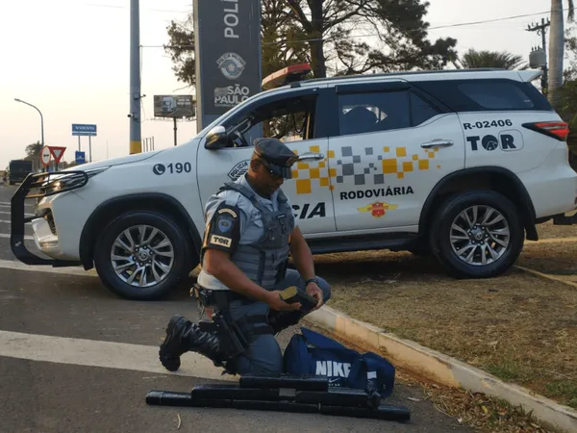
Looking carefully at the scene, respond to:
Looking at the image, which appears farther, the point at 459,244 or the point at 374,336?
the point at 459,244

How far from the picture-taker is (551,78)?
22054 millimetres

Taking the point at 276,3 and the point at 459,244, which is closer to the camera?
the point at 459,244

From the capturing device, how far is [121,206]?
6.47 m

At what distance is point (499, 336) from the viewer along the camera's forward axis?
4.67m

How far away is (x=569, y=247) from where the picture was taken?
864 cm

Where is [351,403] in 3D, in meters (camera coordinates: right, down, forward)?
(0.33, 0.98, 3.66)

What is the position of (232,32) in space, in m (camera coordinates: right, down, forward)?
(-1.17, -3.83, 14.54)

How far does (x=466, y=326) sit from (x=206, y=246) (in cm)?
218

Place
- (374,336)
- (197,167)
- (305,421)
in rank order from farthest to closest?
(197,167) → (374,336) → (305,421)

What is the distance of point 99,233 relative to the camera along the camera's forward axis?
256 inches

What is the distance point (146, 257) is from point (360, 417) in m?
3.29

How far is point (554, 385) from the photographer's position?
3710mm

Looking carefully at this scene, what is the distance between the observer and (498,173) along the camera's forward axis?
6.66m

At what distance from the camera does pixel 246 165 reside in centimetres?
646

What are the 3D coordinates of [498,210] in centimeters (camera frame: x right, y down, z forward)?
(202, -6, 665)

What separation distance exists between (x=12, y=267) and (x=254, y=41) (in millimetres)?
8233

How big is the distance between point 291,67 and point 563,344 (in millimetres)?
3756

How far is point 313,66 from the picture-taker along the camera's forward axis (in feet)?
88.7

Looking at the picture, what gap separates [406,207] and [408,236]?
0.29 m

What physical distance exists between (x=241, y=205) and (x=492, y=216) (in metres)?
3.69

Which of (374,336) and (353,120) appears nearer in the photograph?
(374,336)

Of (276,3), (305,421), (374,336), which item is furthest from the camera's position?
(276,3)
